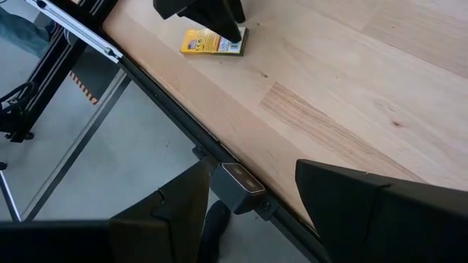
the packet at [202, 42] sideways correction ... 5.7 centimetres to the left
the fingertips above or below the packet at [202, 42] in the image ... below
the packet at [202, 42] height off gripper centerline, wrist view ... 5.4 centimetres up
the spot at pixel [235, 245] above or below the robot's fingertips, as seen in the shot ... below
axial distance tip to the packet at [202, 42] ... 26.4 centimetres
